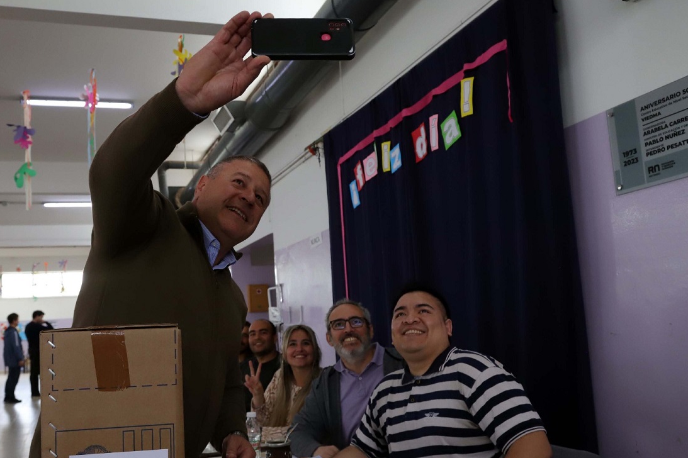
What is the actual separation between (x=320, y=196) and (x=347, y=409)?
2517 mm

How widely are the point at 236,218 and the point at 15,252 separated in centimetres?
1755

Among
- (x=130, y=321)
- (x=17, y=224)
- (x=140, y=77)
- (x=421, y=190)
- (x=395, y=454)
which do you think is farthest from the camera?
(x=17, y=224)

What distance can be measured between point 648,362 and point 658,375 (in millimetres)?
57

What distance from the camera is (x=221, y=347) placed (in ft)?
4.28

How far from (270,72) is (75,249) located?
12.9m

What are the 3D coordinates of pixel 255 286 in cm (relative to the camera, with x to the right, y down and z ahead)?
(-130, 85, 906)

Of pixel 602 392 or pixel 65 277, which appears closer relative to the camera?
pixel 602 392

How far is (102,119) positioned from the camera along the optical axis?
711 cm

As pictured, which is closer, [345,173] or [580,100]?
[580,100]

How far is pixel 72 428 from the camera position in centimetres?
84

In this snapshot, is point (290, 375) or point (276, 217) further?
point (276, 217)

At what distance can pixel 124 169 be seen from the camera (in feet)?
3.29

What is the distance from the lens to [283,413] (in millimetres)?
3687

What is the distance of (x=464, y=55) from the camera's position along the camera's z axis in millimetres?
3087

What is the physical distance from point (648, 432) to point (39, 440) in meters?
2.01

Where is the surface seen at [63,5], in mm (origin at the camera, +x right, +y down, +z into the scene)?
(-1756, -1399, 3837)

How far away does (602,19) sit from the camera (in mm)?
2413

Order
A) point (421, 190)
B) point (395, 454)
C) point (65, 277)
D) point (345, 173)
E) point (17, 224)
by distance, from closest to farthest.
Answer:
point (395, 454), point (421, 190), point (345, 173), point (17, 224), point (65, 277)

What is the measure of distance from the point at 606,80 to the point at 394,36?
1.83 m

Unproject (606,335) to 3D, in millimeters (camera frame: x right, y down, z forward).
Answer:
(1019, 414, 2420)

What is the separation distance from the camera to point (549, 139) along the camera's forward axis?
2.55m

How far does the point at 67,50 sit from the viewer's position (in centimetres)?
548
